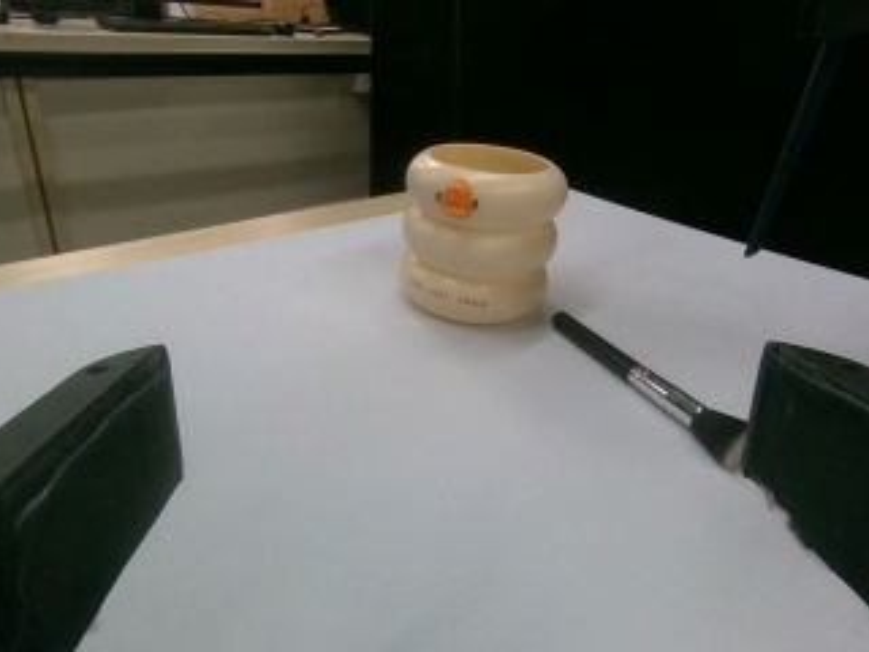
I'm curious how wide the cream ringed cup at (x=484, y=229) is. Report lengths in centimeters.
9.6 cm
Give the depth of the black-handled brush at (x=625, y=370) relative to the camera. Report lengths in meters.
0.335 m
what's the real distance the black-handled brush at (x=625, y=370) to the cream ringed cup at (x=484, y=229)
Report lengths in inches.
4.5 in
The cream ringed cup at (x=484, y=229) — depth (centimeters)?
34.9 cm
